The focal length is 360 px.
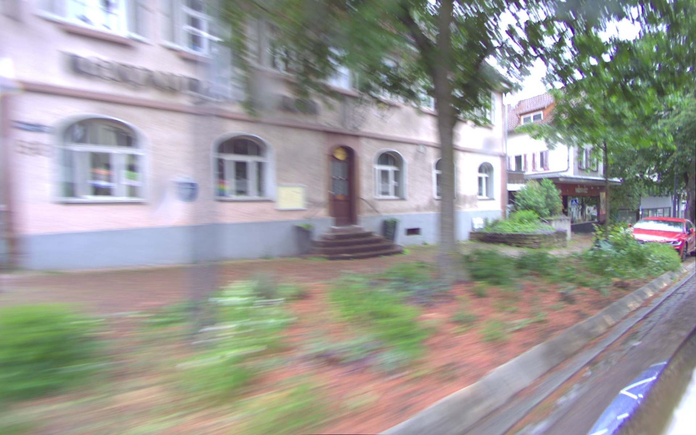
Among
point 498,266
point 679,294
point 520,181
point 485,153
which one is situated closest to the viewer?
point 498,266

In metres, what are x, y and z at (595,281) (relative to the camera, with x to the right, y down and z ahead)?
(4.45, 1.15, 6.34)

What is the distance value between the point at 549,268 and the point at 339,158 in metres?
7.04

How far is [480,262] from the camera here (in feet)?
19.1

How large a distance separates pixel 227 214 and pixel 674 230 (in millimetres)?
14993

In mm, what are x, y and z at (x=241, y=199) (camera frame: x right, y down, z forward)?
(-2655, -342, 9387)

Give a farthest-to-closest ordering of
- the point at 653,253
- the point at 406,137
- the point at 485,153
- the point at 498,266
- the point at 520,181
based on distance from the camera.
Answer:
the point at 520,181, the point at 485,153, the point at 406,137, the point at 653,253, the point at 498,266

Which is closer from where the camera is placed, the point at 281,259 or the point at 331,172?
the point at 281,259

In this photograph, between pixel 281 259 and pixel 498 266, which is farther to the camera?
pixel 281 259

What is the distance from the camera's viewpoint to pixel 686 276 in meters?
8.64

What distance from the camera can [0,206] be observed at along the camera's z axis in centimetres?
656

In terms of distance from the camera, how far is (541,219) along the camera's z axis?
15.2 meters

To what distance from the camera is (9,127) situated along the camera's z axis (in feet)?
21.7

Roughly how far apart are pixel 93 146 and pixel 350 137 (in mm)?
6935

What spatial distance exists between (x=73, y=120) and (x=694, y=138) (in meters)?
24.1

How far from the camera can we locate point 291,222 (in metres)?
10.3

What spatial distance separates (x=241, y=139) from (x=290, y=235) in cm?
307

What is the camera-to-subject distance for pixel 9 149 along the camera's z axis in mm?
6623

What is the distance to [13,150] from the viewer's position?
6656mm

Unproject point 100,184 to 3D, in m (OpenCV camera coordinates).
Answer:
(-9.37, -1.07, 13.86)

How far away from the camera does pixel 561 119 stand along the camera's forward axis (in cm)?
763

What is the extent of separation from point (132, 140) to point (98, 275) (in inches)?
121

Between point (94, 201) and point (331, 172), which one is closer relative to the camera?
point (94, 201)
